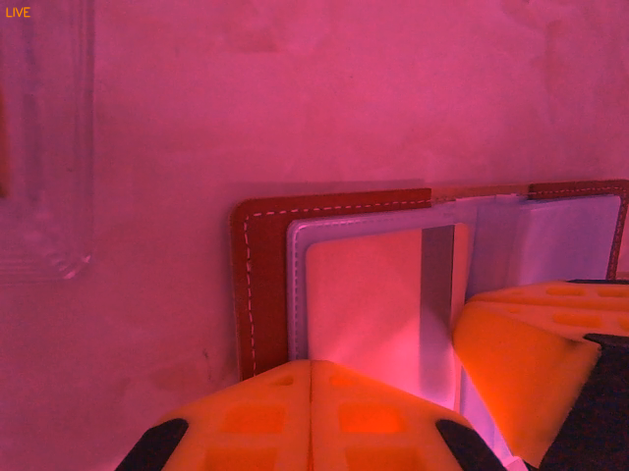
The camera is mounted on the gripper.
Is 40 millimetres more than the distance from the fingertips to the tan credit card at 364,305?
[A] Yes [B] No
[A]
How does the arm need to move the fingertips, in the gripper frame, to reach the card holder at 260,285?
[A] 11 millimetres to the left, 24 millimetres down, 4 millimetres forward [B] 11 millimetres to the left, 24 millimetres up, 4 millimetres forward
[B]
